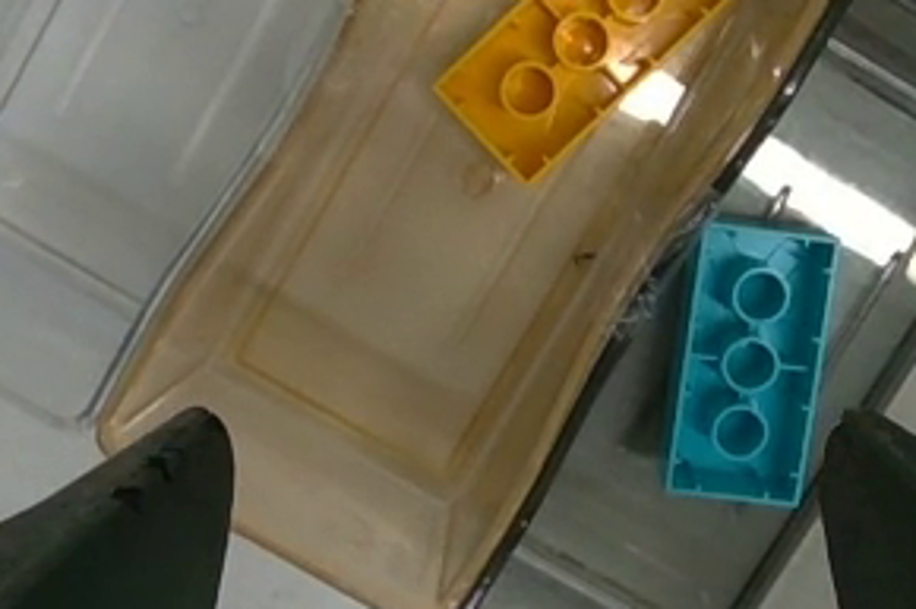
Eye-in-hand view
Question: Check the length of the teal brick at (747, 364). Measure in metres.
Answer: Roughly 0.065m

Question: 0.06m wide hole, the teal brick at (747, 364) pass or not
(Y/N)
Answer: Y

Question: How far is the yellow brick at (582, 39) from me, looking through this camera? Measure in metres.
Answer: Roughly 0.281m

